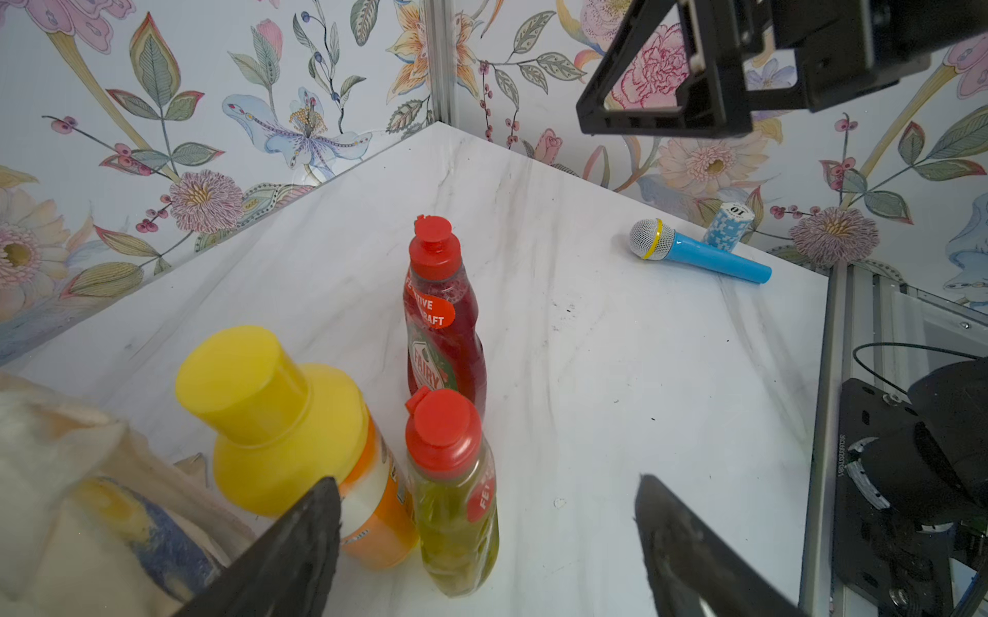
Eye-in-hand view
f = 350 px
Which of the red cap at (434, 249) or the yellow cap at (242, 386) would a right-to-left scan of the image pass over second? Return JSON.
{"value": "the yellow cap"}
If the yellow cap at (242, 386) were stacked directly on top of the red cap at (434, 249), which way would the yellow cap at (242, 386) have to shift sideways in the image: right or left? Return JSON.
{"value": "right"}
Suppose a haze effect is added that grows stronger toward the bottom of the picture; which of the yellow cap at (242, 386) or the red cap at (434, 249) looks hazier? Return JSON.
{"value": "the yellow cap"}
